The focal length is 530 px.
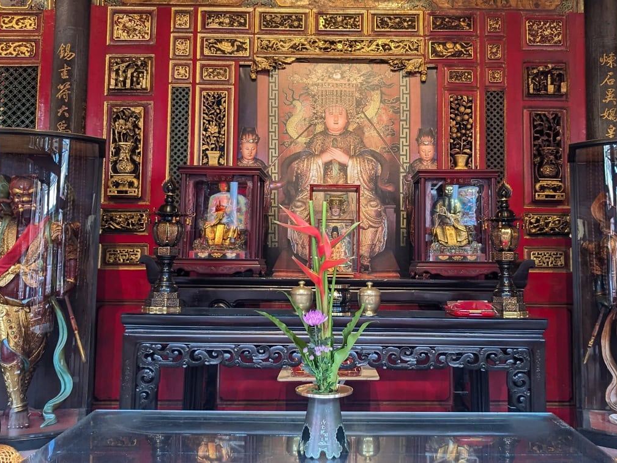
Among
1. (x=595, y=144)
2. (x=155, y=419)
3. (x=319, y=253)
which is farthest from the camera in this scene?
(x=595, y=144)

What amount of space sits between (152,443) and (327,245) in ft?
2.57

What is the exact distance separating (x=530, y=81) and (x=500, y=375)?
248cm

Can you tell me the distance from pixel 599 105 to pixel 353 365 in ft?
10.1

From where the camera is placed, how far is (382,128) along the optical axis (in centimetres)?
450

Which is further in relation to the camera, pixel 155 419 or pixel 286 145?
pixel 286 145

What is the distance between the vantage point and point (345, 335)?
157cm

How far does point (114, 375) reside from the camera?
4378 millimetres

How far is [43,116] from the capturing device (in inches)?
181

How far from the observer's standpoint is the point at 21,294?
128 inches

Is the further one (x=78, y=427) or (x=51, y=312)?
(x=51, y=312)

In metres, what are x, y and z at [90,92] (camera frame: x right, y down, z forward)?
(-1.82, -1.16, 4.61)

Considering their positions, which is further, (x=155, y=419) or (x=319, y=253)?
(x=155, y=419)

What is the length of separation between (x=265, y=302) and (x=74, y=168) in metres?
1.64

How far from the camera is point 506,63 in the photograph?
4.46 metres

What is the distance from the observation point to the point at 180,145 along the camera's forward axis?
4519 millimetres

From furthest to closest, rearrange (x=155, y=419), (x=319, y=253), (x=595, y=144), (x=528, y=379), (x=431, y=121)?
(x=431, y=121)
(x=595, y=144)
(x=528, y=379)
(x=155, y=419)
(x=319, y=253)

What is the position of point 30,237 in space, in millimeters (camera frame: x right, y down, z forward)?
(-1627, 38, 3268)

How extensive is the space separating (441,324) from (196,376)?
5.70 ft

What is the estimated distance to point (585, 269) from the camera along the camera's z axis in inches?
130

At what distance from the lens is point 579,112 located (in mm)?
4363

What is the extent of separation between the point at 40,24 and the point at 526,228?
4.41 metres

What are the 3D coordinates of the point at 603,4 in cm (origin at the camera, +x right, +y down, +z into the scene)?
(240, -185, 418)
